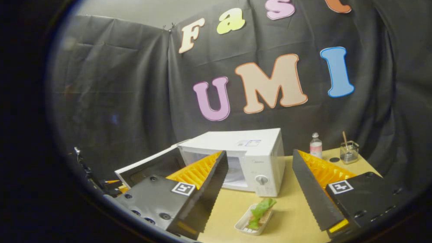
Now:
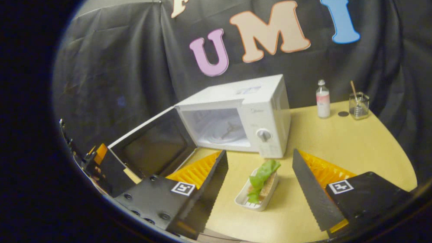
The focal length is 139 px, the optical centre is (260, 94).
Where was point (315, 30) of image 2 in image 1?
[313, 83]
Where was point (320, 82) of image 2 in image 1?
[314, 135]
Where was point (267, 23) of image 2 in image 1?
[269, 77]
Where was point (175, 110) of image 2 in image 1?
[177, 149]
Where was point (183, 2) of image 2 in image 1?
[192, 39]
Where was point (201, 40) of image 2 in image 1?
[205, 84]
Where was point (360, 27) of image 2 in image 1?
[355, 78]
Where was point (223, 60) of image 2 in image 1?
[225, 108]
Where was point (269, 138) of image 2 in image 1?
[266, 182]
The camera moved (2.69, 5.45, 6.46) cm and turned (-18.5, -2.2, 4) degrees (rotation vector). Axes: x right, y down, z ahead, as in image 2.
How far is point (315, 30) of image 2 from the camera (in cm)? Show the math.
Same point in image 1: (313, 83)
Lens distortion: too large to triangulate
Estimated depth ≈ 56.2 cm
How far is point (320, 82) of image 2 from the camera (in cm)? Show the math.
Same point in image 1: (314, 135)
Lens distortion: too large to triangulate
Estimated depth ≈ 56.6 cm
